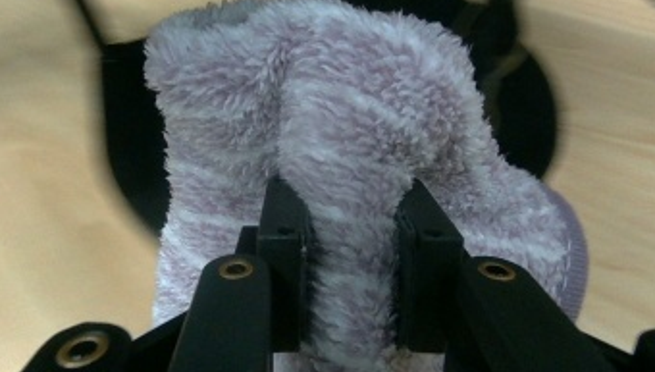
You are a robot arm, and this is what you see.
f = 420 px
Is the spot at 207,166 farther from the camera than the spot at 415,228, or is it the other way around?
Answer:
The spot at 207,166
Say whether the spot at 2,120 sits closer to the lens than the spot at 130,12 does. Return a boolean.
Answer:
True
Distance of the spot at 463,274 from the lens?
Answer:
2.8 inches
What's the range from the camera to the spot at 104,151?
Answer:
9.3 inches
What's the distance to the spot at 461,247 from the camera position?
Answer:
3.0 inches
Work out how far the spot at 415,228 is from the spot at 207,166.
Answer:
2.1 inches
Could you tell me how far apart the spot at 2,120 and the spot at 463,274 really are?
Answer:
12.0 inches
